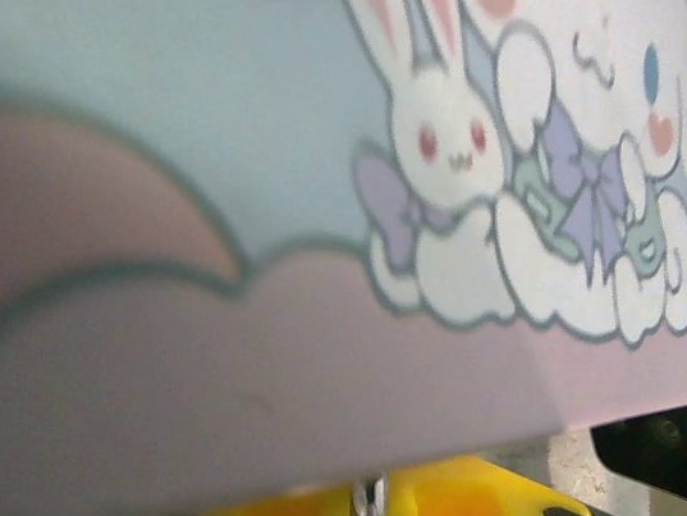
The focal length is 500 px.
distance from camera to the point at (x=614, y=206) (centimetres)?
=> 6.7cm
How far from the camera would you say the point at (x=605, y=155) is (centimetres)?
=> 6.6cm
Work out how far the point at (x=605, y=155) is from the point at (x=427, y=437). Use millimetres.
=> 45mm
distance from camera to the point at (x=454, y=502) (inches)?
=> 2.7in
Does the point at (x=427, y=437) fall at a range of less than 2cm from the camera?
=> no
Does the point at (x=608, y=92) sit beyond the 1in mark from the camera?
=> yes
